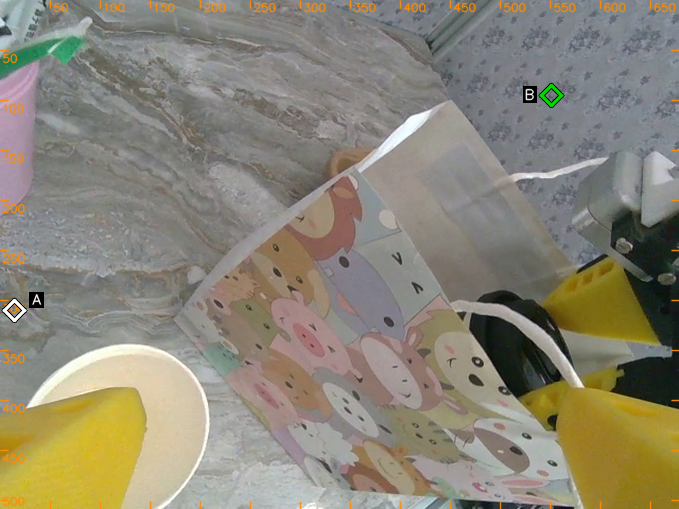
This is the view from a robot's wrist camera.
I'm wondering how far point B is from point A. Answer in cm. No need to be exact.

84 centimeters

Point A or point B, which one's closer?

point A

